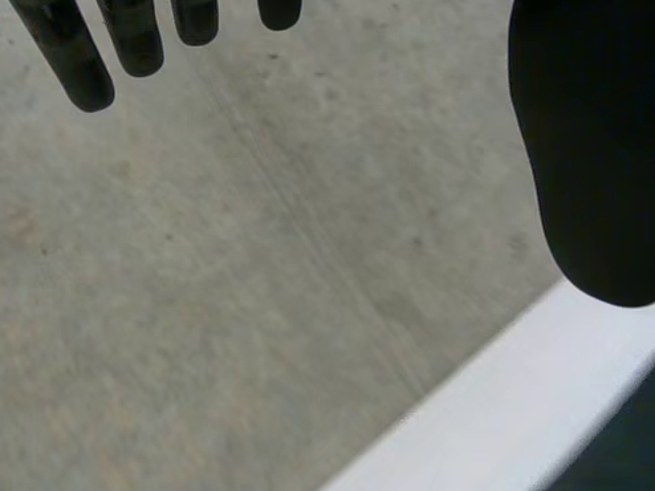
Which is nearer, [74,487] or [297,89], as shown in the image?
[74,487]

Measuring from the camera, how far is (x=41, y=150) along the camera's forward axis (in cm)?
51.0

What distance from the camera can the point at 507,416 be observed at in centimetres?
49.1

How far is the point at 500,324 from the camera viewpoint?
2.153 ft

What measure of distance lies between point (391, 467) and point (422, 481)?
57mm

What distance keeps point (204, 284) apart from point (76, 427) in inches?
7.42

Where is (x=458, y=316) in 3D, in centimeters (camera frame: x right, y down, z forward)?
(15.6, 8.5, 64.0)

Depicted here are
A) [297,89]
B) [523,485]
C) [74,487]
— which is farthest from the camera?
[297,89]

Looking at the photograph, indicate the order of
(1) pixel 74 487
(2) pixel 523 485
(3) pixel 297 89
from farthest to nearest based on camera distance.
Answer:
(3) pixel 297 89, (1) pixel 74 487, (2) pixel 523 485

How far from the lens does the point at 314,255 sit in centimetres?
59.1

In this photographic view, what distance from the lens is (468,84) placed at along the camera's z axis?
0.665 meters

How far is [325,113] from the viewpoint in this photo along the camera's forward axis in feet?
1.987

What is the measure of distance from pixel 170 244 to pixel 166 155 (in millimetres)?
96

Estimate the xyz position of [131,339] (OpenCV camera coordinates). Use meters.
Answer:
(-0.201, 0.096, 0.526)

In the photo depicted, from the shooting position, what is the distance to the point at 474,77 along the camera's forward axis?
0.668 metres

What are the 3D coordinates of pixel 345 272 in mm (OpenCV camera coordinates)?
(20, 31, 601)

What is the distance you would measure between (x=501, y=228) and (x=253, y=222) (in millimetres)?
313

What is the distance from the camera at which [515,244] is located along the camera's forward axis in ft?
2.198

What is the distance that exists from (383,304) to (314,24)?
0.340 meters

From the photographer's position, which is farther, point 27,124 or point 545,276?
point 545,276

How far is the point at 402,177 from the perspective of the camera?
2.065 ft

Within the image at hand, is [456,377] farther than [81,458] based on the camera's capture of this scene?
Yes

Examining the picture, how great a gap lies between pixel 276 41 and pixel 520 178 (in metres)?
0.351
